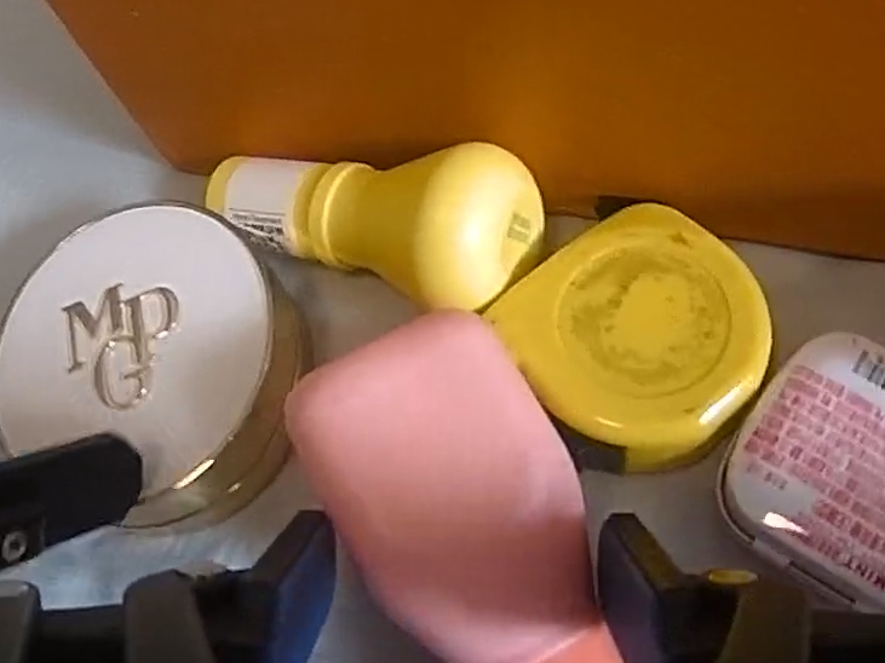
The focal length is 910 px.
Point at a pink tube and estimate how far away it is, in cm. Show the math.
Location: (461, 506)
Opposite edges: (402, 629), (589, 527)
Size in pixels = sqrt((589 - 402)**2 + (629 - 527)**2) = 213 px
True size ~ 3.2 cm
Distance = focal length * true size / size in pixels = 910 * 3.2 / 213 = 13.7 cm
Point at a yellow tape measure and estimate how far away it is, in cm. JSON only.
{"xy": [634, 335], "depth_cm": 17.7}
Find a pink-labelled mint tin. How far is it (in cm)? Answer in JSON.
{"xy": [877, 470], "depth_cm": 15.6}
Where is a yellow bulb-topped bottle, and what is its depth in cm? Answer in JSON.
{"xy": [418, 220], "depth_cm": 18.3}
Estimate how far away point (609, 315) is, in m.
0.180
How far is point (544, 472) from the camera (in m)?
0.133
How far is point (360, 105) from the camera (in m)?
0.196
